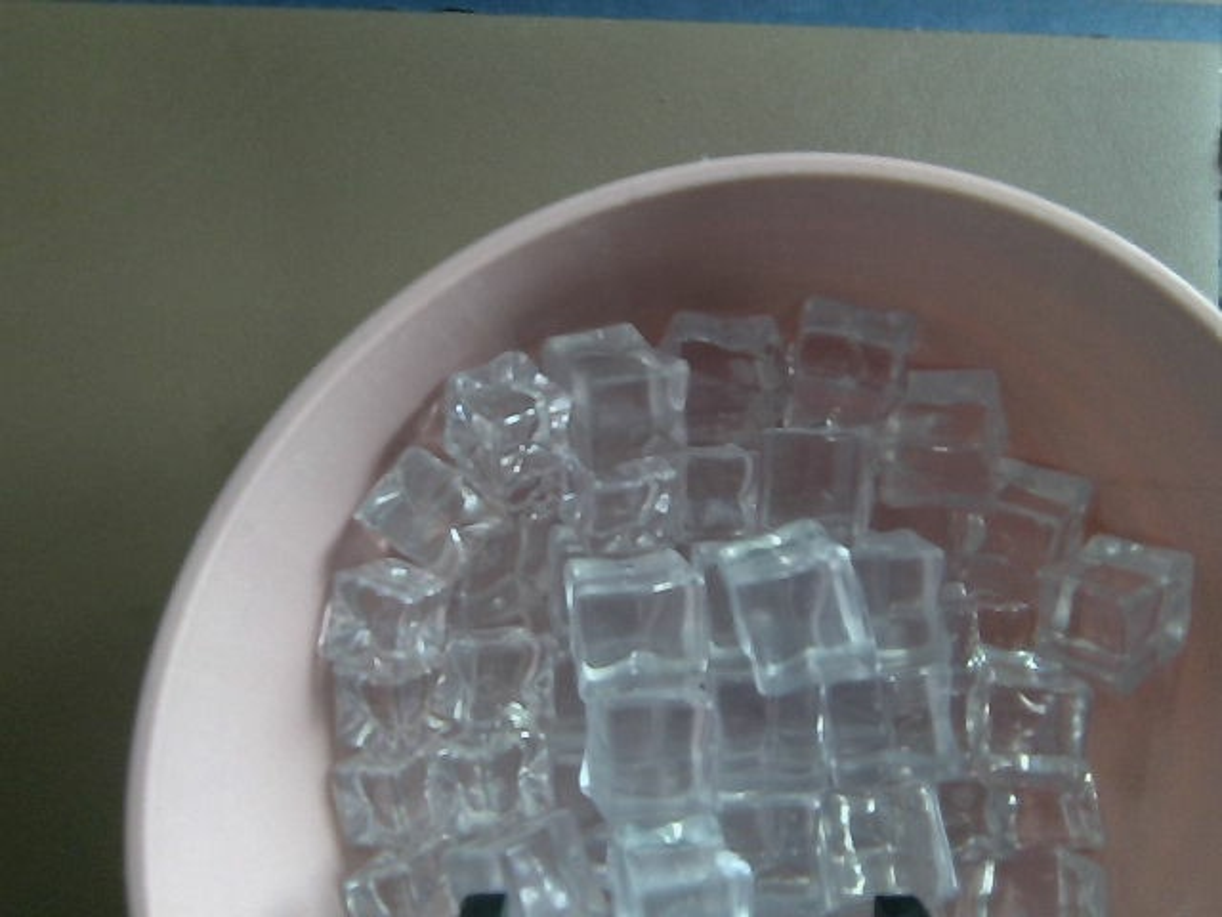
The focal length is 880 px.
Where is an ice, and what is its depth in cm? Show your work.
Location: (1117, 600)
Endpoints: (1096, 679), (1127, 541)
Size in pixels = √((1127 − 1096)² + (679 − 541)²) = 141 px
Real size ≈ 2.9 cm
Depth = focal length × real size / size in pixels = 880 × 2.9 / 141 = 18.1 cm
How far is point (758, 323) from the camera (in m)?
0.181
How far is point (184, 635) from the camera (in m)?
0.126
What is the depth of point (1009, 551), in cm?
18.5
